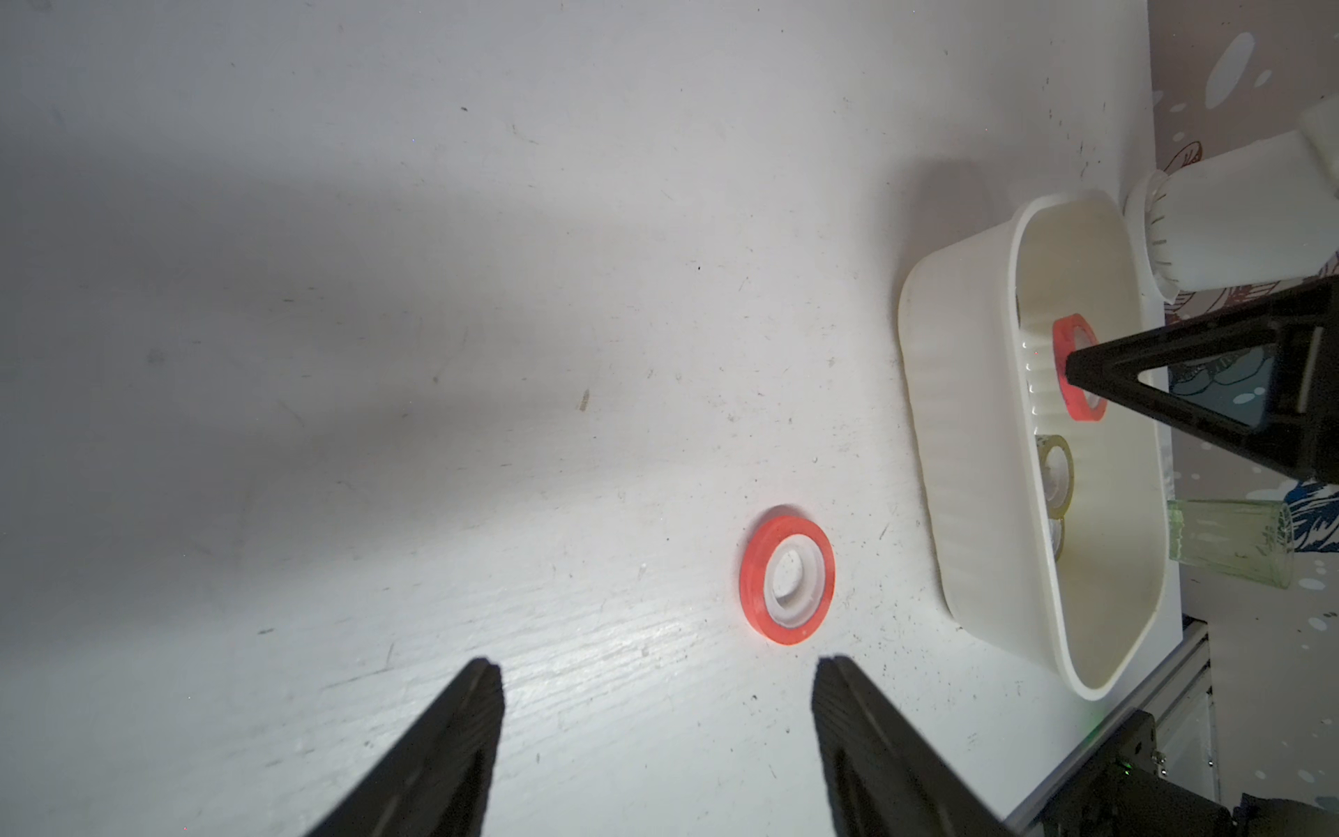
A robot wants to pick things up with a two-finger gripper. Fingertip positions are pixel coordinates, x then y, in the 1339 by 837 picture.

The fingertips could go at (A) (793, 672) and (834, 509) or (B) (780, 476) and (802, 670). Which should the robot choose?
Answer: B

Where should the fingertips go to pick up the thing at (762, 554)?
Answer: [[764, 665], [807, 495]]

